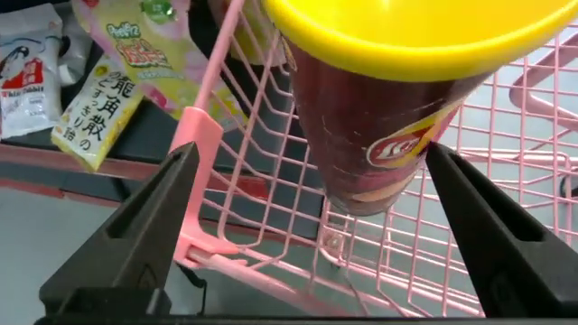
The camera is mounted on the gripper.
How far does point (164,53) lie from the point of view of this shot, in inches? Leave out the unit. 11
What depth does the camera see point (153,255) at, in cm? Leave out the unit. 8
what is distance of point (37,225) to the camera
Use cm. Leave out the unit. 103
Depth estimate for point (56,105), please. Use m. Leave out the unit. 0.49
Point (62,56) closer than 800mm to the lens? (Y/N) Y
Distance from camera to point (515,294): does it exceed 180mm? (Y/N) N
